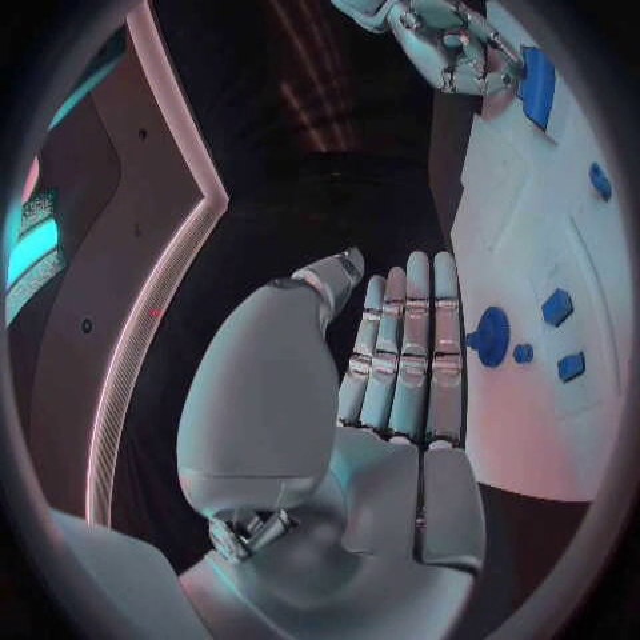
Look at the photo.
Input: what is distance of the surface at (203, 288) to the camera
Give it in centimeters.
Output: 99.0 centimetres
Input: Which lies at a shorter distance from the camera: the surface at (211, 258) or the surface at (222, 200)?
Output: the surface at (211, 258)
Input: Determine the distance from the surface at (203, 288) to the surface at (222, 200). Give it in centimeters.
Output: 82.3 centimetres
Input: depth of the surface at (259, 224)
Give it in centimeters.
Output: 109.1 centimetres
Input: Work out how far the surface at (243, 248) is from the surface at (198, 312). Give it in centimeters.
Output: 41.8 centimetres
Input: How far do you reckon the surface at (259, 224) is from the surface at (211, 258) in centimeters?
Output: 39.9 centimetres
Input: So how far away from us is the surface at (243, 248) in this picture in centimeters?
Output: 102.7 centimetres
Input: depth of the surface at (216, 183)
Give it in centimeters.
Output: 130.6 centimetres
